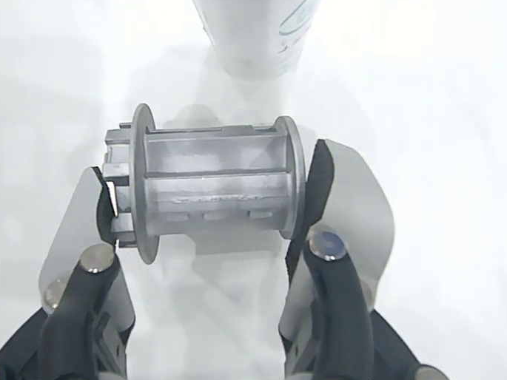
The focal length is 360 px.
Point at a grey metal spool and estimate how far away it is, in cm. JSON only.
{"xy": [216, 185], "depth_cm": 10.5}
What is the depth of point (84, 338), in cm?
6.8
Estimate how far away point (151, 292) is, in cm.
17.0
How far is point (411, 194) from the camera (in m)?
0.15
